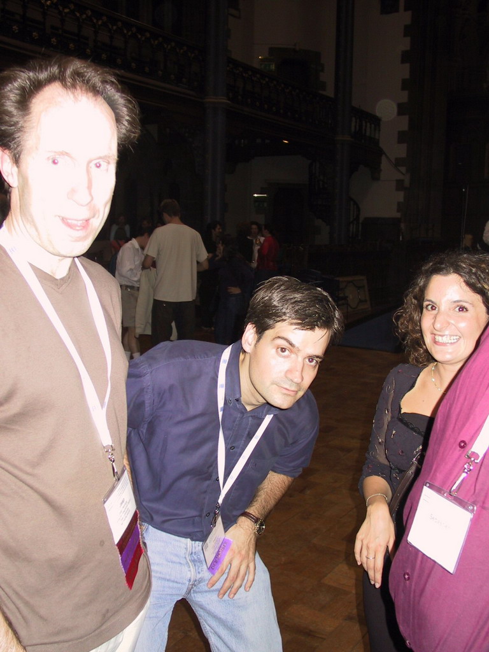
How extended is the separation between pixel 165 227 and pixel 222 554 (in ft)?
15.0

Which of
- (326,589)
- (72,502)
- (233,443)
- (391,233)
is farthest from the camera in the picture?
(391,233)

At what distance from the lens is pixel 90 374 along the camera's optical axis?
127 cm

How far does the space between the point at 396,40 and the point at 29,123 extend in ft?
54.1

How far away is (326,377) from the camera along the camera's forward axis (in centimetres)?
679

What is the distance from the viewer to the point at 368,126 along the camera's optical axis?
15.9 metres

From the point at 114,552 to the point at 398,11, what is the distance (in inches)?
671

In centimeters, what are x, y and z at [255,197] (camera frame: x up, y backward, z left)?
(344, -1573, -28)

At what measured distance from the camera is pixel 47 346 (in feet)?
3.80

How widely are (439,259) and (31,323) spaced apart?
4.60 feet

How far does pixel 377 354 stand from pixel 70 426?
23.8ft

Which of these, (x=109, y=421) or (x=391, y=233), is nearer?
(x=109, y=421)

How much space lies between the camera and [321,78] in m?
15.9

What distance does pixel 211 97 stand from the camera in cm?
936

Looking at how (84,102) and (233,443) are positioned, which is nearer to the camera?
(84,102)

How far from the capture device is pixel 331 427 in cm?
517

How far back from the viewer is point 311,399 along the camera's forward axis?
2.03 metres

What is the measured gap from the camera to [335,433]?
198 inches

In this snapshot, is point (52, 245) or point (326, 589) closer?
point (52, 245)

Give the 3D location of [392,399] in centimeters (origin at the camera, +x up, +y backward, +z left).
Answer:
(-26, -207, -52)

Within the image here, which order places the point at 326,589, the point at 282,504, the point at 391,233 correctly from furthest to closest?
1. the point at 391,233
2. the point at 282,504
3. the point at 326,589

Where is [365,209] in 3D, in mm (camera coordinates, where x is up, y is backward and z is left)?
(3162, -16047, -3301)

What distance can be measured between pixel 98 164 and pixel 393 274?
1242cm
